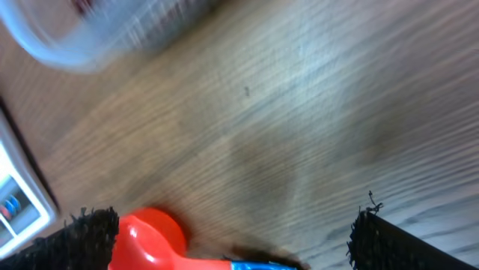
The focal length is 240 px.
Which is closer to your fingertips, the small red-orange plastic measuring cup at (150, 246) or the white scale at (27, 205)?
(1) the small red-orange plastic measuring cup (2) the white scale
1
